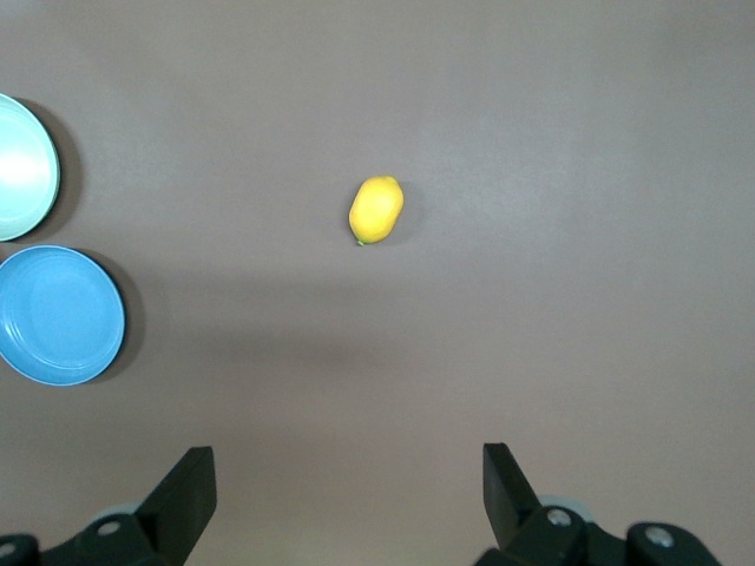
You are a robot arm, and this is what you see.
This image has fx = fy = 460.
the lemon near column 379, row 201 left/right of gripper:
Right.
